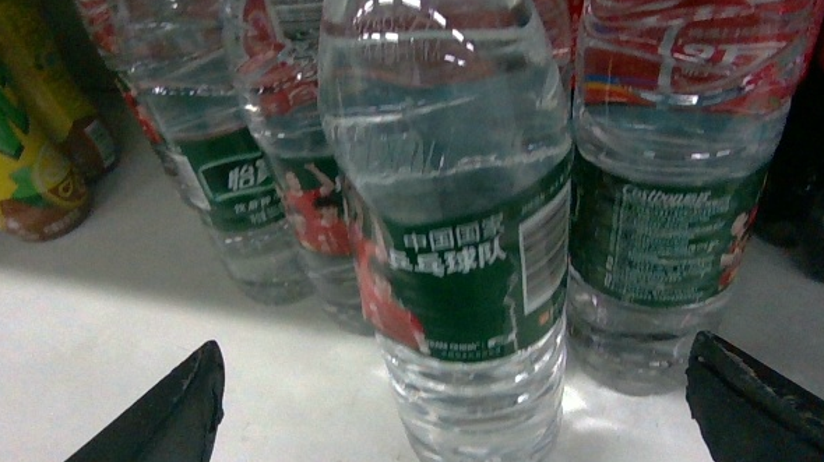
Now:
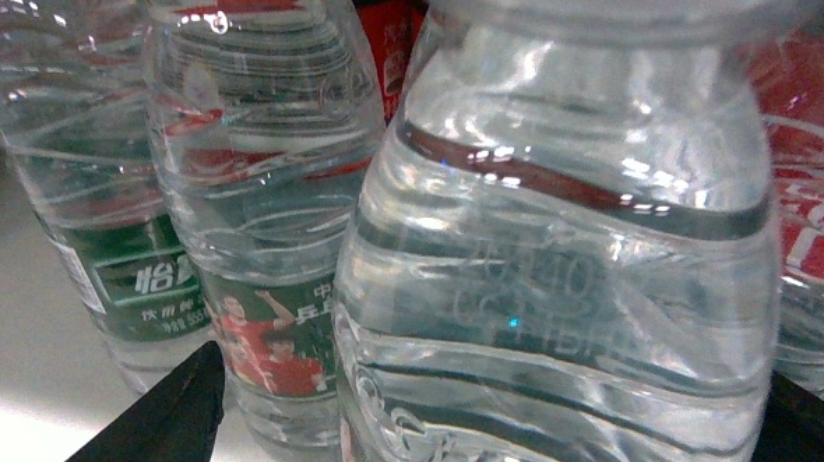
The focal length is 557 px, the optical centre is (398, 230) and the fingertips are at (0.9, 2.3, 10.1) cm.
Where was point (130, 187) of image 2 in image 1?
[221, 109]
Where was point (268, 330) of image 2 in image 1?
[317, 197]
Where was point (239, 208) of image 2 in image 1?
[287, 100]
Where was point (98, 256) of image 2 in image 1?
[202, 160]
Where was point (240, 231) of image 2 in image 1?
[288, 115]
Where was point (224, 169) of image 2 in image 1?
[275, 75]
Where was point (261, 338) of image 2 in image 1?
[314, 205]
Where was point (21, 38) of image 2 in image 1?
[146, 9]
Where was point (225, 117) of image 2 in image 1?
[278, 51]
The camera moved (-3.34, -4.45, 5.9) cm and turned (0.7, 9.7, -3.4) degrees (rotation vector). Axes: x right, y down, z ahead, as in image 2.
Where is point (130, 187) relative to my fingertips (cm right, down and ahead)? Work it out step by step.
Same point in image 1: (221, 109)
Lens distortion: small
Corrected for the turn = (221, 109) rotated by (-0.7, -9.7, 3.4) degrees = (119, 94)
Parallax in y = 94 - 187 = -93 px
Pixels from centre = 94 - 230 = -136 px
Depth = (focal length * move down - pixels from centre * move ahead) / parallax = (557 * (-4.45) - (-136) * 5.9) / (-93) = (-2478.65 - (-802.4)) / (-93) = -1676.25 / (-93) = 18.0 cm
Right of the camera = (x - centre x) * depth / focal length = (130 - 398) * 18.0 / 557 = -8.7 cm
Down from the camera = (y - centre y) * depth / focal length = (187 - 230) * 18.0 / 557 = -1.4 cm
From the fingertips = (right, down, depth) - fingertips = (-8.7, -1.4, 18.0) - (0.9, 2.3, 10.1) = (-9.6, -3.7, 7.9) cm
Would closing now pinch that exact spot? no
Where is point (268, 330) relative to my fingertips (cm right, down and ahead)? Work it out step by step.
Same point in image 1: (317, 197)
Lens distortion: small
Corrected for the turn = (317, 197) rotated by (-0.7, -9.7, 3.4) degrees = (219, 195)
Parallax in y = 195 - 330 = -135 px
Pixels from centre = 195 - 230 = -35 px
Depth = (focal length * move down - pixels from centre * move ahead) / parallax = (557 * (-4.45) - (-35) * 5.9) / (-135) = (-2478.65 - (-206.5)) / (-135) = -2272.15 / (-135) = 16.8 cm
Right of the camera = (x - centre x) * depth / focal length = (268 - 398) * 16.8 / 557 = -3.9 cm
Down from the camera = (y - centre y) * depth / focal length = (330 - 230) * 16.8 / 557 = 3.0 cm
From the fingertips = (right, down, depth) - fingertips = (-3.9, 3.0, 16.8) - (0.9, 2.3, 10.1) = (-4.8, 0.7, 6.7) cm
Would closing now pinch that exact spot? no
